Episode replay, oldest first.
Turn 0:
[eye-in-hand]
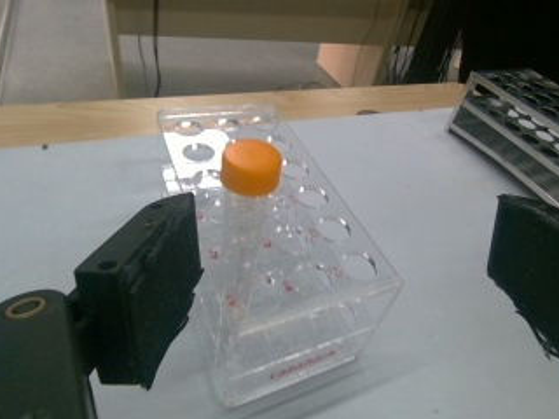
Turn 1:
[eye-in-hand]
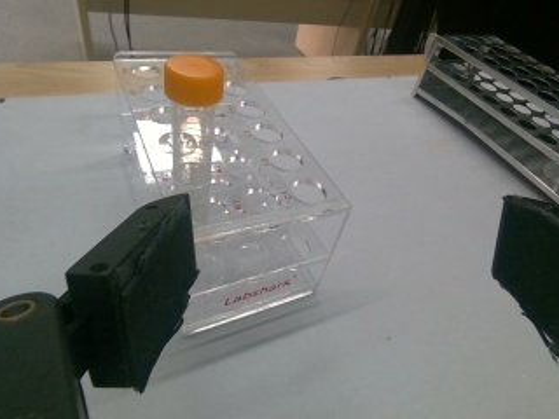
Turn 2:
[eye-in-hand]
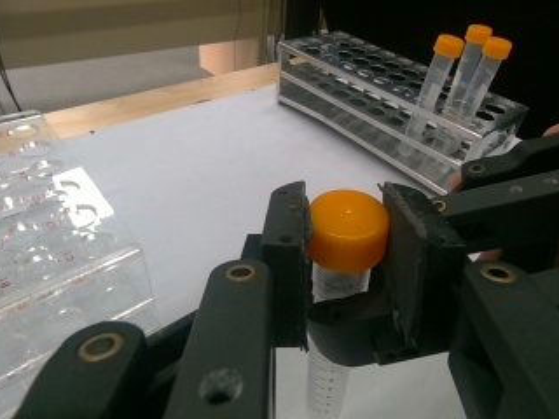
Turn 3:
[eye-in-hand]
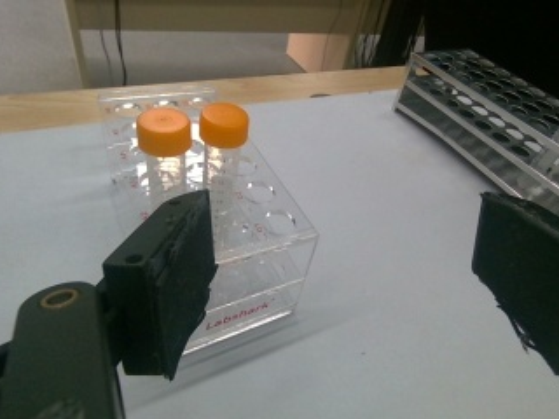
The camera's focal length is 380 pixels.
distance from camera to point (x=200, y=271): 0.089 m
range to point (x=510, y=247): 0.085 m
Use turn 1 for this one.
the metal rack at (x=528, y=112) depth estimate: 0.354 m
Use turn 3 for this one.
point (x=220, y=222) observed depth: 0.187 m
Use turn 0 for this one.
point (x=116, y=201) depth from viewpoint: 0.274 m
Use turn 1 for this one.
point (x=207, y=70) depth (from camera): 0.136 m
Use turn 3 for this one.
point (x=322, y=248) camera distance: 0.277 m
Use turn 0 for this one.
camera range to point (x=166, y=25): 1.332 m
